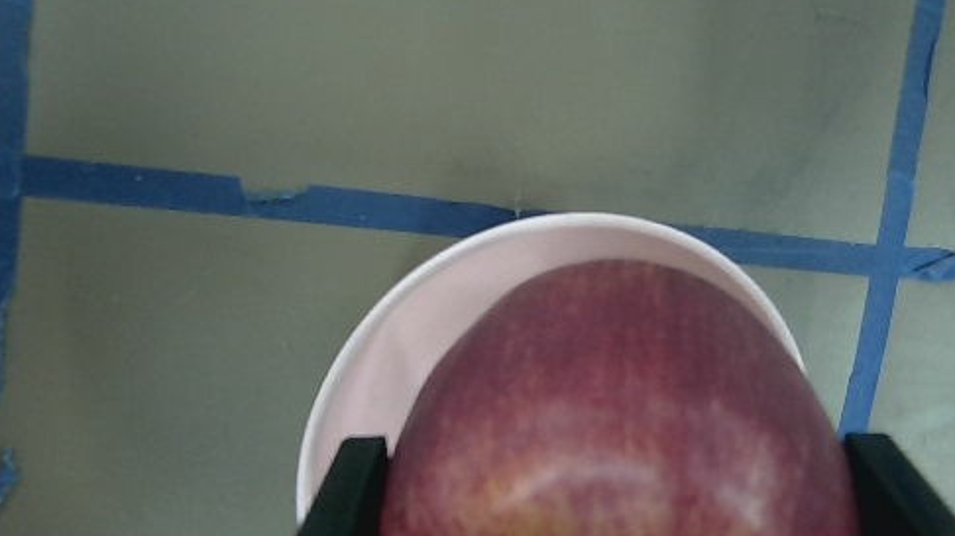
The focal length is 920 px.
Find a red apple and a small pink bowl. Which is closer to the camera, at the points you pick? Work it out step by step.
Red apple: pixel (619, 525), depth ~ 11.4 cm
Small pink bowl: pixel (376, 377), depth ~ 19.1 cm
Comparison: 11.4 < 19.1
Answer: red apple
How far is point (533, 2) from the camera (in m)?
0.243
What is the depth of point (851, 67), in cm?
26.8
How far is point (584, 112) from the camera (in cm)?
25.2
